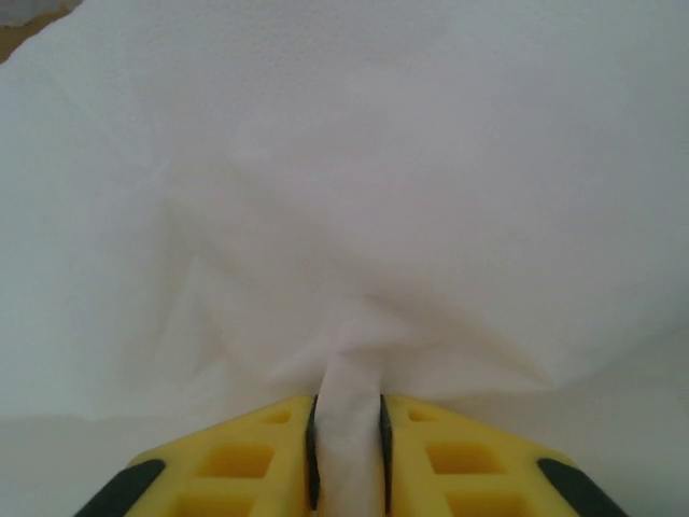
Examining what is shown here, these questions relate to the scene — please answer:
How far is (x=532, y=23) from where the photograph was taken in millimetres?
101

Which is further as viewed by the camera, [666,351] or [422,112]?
[422,112]

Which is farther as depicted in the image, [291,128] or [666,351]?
[291,128]

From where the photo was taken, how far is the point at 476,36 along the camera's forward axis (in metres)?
0.104

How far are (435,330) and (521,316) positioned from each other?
0.059 feet

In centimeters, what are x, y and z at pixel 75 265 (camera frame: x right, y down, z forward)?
(-6.9, 0.3, 10.6)

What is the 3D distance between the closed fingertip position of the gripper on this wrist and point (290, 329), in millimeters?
23

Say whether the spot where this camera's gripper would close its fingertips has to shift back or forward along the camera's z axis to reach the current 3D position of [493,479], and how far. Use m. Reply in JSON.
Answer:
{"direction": "back", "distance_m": 0.034}

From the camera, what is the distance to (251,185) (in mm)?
104

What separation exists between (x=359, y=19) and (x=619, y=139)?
6.8cm

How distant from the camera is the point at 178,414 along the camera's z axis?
97 millimetres

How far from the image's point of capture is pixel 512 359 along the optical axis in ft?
0.284

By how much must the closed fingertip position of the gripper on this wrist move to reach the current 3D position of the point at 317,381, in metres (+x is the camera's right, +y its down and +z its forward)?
(-0.008, -0.007, 0.001)

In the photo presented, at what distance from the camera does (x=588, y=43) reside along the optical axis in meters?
0.097

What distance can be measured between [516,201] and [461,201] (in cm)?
1.1

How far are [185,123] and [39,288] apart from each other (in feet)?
0.183

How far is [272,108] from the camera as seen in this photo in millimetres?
108

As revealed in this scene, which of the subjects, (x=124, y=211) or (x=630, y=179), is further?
(x=124, y=211)

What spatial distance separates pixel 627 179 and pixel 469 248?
35mm

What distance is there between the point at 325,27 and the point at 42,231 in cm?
9.1

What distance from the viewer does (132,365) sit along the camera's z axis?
0.100 meters

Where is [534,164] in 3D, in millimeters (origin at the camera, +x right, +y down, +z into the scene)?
(41, -20, 92)

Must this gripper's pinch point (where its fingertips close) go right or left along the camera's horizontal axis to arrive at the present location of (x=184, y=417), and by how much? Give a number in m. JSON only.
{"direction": "left", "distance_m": 0.038}

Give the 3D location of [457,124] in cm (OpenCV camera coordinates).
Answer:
(2.5, -3.1, 9.9)

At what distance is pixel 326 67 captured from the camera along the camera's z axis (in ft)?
0.353
